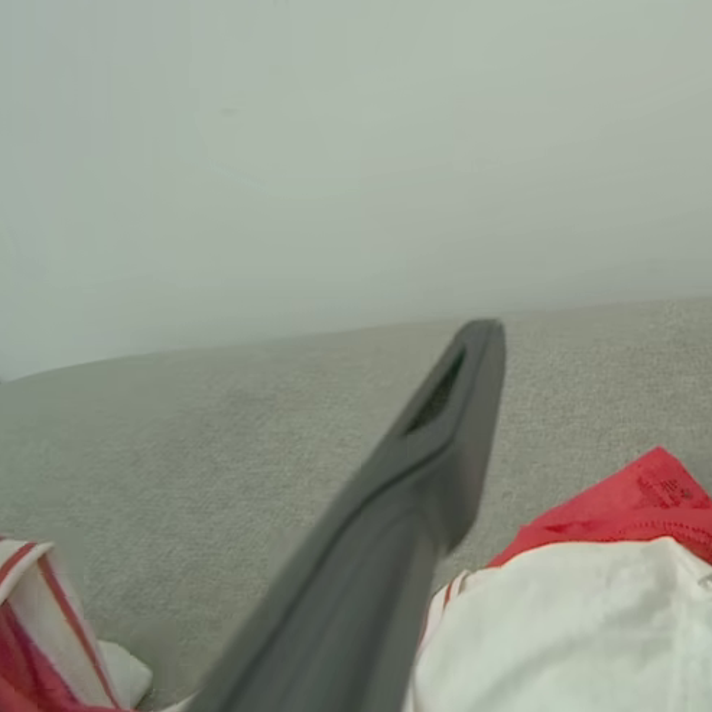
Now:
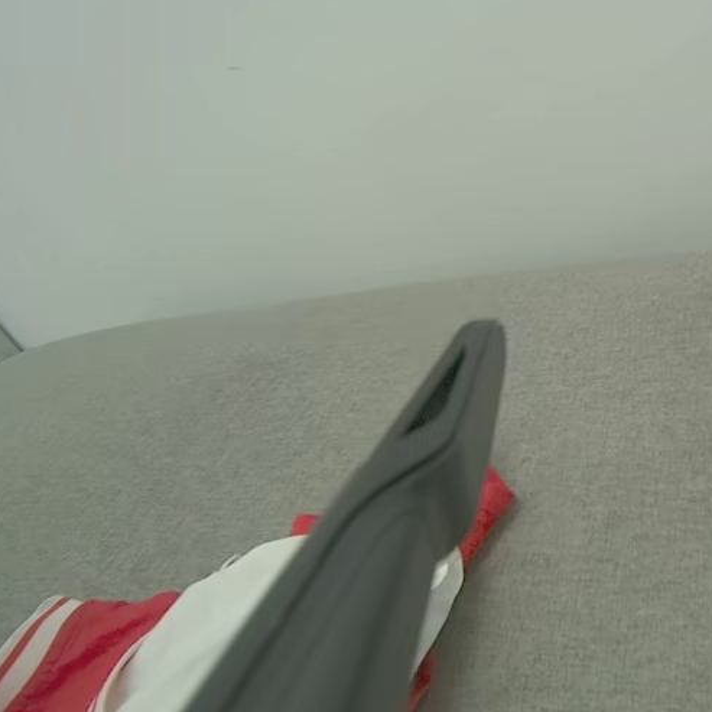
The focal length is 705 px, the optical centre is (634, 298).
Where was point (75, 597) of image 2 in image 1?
[66, 622]
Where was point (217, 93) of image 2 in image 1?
[212, 135]
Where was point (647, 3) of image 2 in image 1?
[629, 66]
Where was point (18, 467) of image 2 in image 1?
[4, 496]
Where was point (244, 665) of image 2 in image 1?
on the gripper
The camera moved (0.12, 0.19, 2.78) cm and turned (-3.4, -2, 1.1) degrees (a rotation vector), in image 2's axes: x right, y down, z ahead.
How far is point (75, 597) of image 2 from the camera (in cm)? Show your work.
In image 1: (66, 622)
Lens distortion: too large to triangulate
Depth by eye ≈ 31.9 cm
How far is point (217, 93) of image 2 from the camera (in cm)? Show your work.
In image 1: (212, 135)
Lens distortion: small
With the camera's turn undone = (212, 135) rotated by (3.4, 2, -1.1) degrees = (235, 102)
Disparity in x = 235 - 217 = 18 px
Pixels from centre = 235 - 634 = -399 px
Depth = (focal length × move right - pixels from centre × move ahead) / disparity = (705 × 0.12 - (-399) × 2.78) / 18 = (84.6 - (-1109.22)) / 18 = 1193.82 / 18 = 66.3 cm
